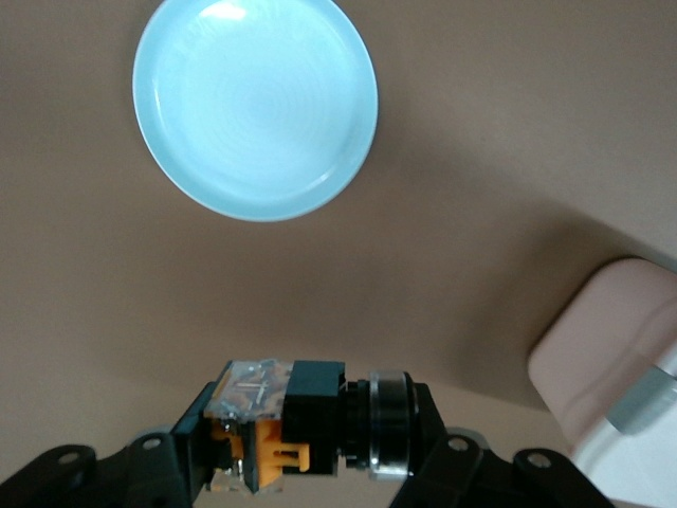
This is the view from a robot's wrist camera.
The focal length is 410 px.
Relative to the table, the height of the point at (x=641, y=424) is 15.6 centimetres.
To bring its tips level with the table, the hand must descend 24.4 centimetres.
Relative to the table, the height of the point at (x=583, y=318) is 3.8 centimetres.
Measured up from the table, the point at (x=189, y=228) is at 0.0 centimetres.
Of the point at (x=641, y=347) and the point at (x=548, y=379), the point at (x=641, y=347) is higher.
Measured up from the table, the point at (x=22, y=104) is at 0.0 centimetres.
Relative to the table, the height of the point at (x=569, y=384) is 7.9 centimetres.
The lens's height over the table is 36.0 centimetres.
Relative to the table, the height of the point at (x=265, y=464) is 27.9 centimetres.
